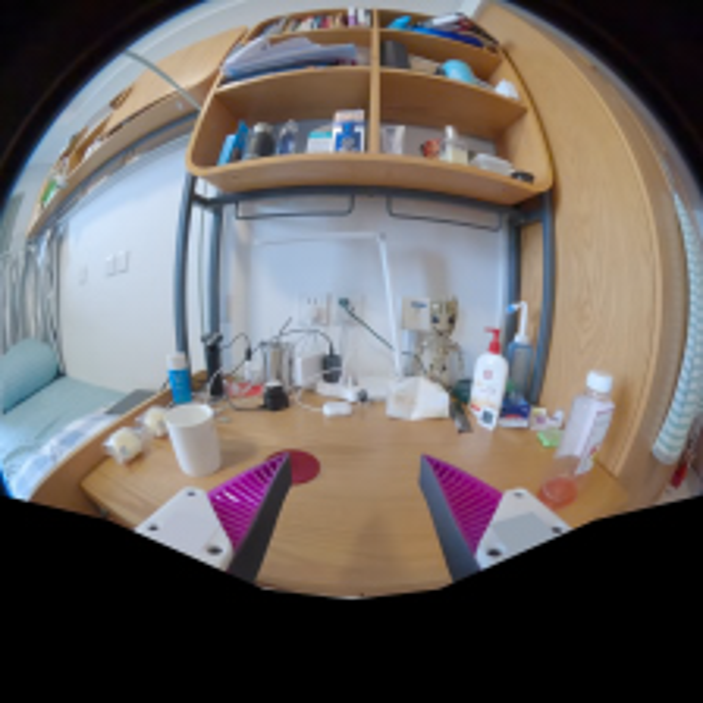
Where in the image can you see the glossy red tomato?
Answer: There isn't a glossy red tomato in this view.
Depth order question: does the point at (214, 415) come after the point at (356, 268) going away from the camera?
Answer: no
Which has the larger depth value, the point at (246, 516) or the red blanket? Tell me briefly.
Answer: I can't find the red blanket in this picture.
the depth at the white cup (mm)? Tell me briefly.
Answer: The white cup sits about 307 millimetres away.
